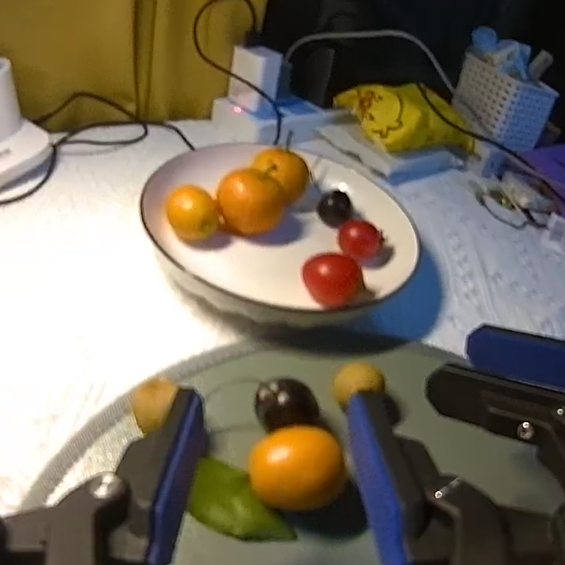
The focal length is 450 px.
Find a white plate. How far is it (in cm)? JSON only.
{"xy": [262, 266], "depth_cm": 27.0}
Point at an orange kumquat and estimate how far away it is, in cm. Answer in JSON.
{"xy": [296, 468], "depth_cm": 15.2}
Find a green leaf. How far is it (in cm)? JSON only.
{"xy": [235, 509], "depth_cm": 16.0}
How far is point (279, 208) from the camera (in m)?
0.28
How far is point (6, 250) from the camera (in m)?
0.24
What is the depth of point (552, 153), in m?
0.46
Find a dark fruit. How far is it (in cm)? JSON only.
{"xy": [285, 402], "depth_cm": 17.7}
